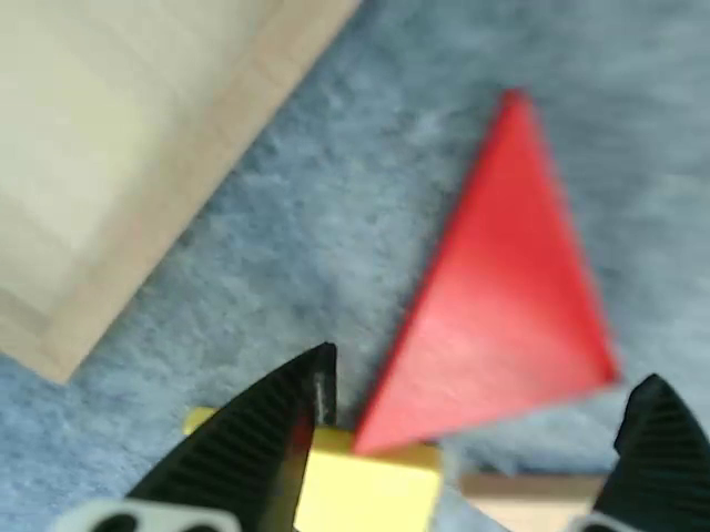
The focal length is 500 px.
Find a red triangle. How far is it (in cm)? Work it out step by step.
Location: (499, 289)
Opposite edges: (428, 269), (613, 351)
Apparent span = sqrt((613 - 428)^2 + (351 - 269)^2) = 202 px
Real span: about 4.4 cm
Distance from the camera = focal length * real span / apparent span = 500 * 4.4 / 202 = 10.9 cm
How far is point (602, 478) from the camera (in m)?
0.137
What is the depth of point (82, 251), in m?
0.115
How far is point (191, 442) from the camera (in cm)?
8.6
